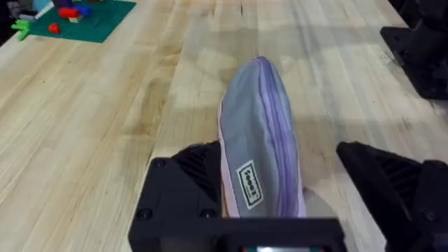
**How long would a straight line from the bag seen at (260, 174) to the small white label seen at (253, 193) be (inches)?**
Approximately 0.8in.

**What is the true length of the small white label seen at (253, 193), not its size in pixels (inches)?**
Maybe 1.4in.

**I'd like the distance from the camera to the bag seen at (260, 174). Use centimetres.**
21.1cm from the camera.

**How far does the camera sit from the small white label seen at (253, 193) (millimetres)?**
219mm or so.

